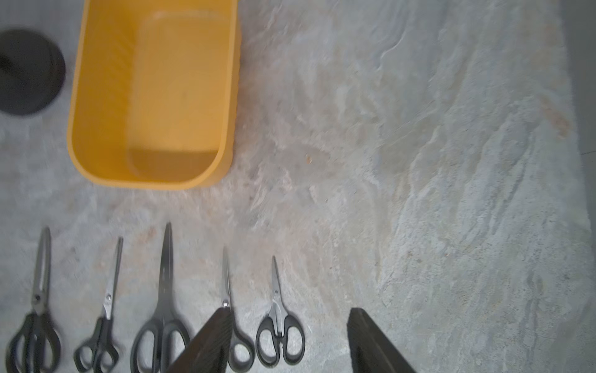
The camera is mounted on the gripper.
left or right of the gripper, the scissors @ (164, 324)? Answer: Left
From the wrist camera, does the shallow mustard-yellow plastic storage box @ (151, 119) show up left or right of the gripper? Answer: Left
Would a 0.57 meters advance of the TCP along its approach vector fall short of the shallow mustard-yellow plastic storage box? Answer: No
